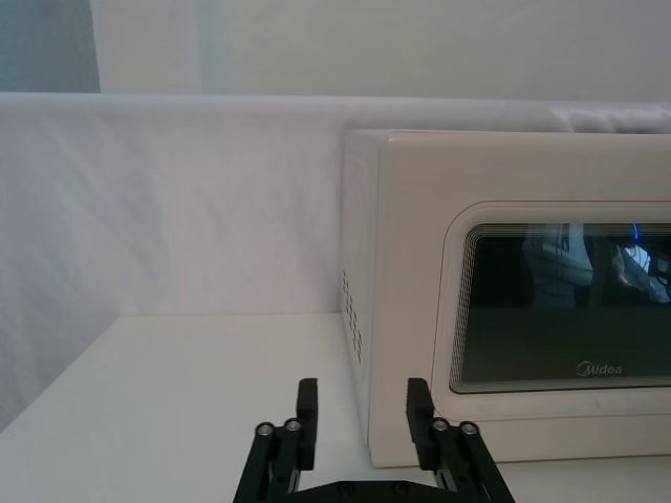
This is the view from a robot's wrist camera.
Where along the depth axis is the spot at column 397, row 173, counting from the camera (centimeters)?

Depth: 24.2 cm.

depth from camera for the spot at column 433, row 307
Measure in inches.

It's about 10.7 in away.

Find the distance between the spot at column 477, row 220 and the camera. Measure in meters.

Somewhere near 0.254 m.

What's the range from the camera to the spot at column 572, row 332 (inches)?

About 11.5 in from the camera.

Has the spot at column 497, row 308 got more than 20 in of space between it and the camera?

No

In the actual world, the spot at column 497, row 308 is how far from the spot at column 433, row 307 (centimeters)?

About 4.6 cm apart.

